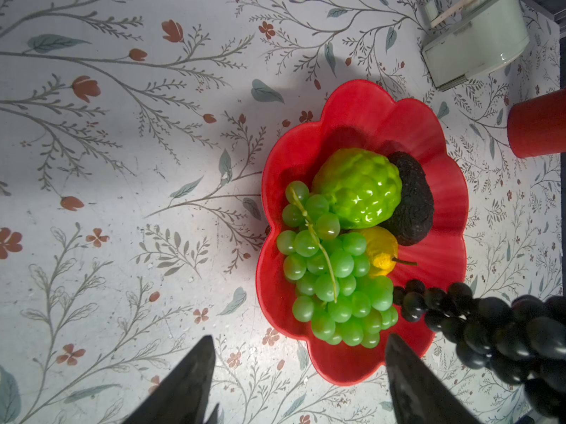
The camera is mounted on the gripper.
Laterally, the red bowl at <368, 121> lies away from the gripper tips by 71 millimeters to the right.
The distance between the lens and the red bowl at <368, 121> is 235 millimeters.
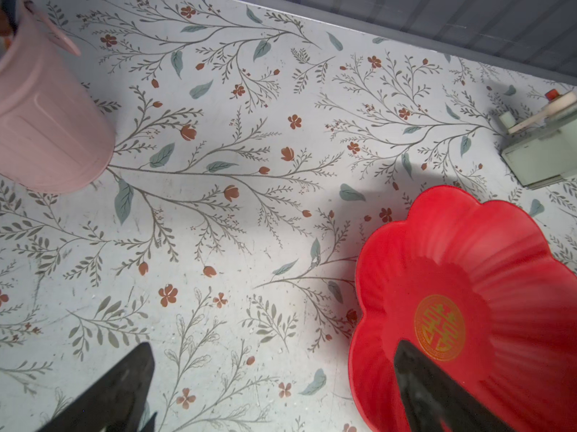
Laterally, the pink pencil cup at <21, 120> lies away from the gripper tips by 146 millimeters to the left.
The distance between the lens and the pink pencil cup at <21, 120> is 143 millimeters.
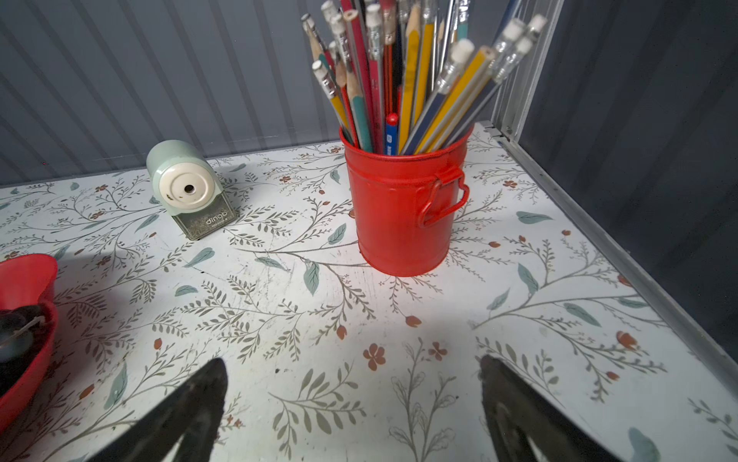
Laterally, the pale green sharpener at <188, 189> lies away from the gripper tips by 165 millimeters to the left.
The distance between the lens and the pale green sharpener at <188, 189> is 260 millimeters.
